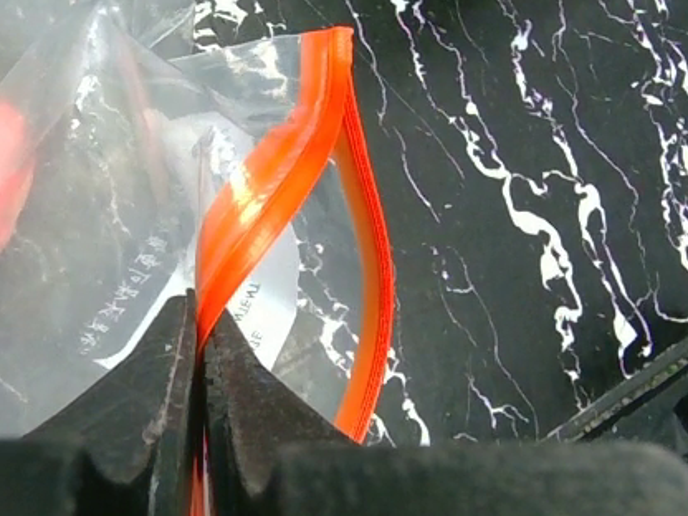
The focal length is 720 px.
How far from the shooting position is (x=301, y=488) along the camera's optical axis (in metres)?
0.035

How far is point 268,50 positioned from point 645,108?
250 millimetres

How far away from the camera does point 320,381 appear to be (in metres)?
0.345

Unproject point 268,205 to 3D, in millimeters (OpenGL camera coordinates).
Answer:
(-14, 10, -131)

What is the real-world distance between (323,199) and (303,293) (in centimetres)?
4.8

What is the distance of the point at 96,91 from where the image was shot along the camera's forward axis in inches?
12.10

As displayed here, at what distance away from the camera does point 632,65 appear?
1.530ft

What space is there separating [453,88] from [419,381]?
157 millimetres

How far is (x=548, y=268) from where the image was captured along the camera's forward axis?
1.377 feet

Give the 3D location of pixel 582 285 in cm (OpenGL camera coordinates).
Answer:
(13.0, -1.5, -43.0)

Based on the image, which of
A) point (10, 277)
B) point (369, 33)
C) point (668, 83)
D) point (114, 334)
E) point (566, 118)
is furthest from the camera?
point (668, 83)

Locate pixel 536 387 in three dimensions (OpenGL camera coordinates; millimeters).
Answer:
(99, -69, -408)

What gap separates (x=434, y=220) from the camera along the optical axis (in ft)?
1.264

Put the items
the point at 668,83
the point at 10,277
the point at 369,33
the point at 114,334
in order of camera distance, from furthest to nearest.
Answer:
the point at 668,83 > the point at 369,33 > the point at 114,334 > the point at 10,277

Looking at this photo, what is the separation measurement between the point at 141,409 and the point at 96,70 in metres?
0.259

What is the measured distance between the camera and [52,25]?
0.297 meters

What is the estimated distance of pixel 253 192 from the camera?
0.432 ft

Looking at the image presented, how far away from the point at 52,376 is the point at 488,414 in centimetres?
22.3

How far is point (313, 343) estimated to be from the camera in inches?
13.59

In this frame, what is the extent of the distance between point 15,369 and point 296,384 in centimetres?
12.8

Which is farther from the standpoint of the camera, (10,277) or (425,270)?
(425,270)

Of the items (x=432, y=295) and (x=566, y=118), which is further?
(x=566, y=118)
